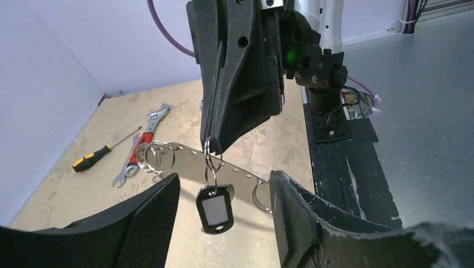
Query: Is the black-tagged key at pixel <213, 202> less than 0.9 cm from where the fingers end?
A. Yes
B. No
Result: B. No
